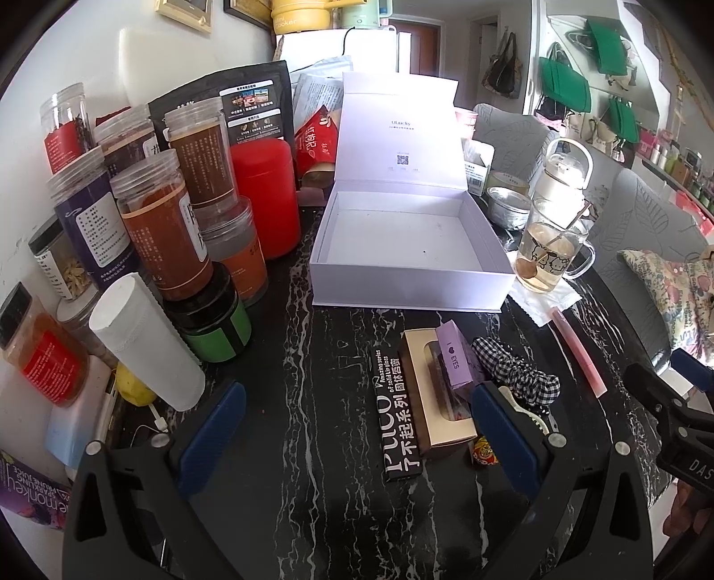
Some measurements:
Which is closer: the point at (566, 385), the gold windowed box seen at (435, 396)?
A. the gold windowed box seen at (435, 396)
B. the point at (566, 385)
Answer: A.
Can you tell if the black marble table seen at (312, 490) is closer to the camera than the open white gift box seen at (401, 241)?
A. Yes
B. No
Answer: A.
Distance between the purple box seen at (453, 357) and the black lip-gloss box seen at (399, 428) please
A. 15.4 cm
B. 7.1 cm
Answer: B.
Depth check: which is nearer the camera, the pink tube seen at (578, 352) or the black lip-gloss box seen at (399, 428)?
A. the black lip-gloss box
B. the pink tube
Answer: A.
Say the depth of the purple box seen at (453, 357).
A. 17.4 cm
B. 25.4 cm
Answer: A.
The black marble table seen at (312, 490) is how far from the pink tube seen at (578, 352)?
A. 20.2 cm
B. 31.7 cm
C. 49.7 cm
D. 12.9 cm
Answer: B.
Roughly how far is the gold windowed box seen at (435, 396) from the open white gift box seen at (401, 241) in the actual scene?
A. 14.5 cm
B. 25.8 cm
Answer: B.
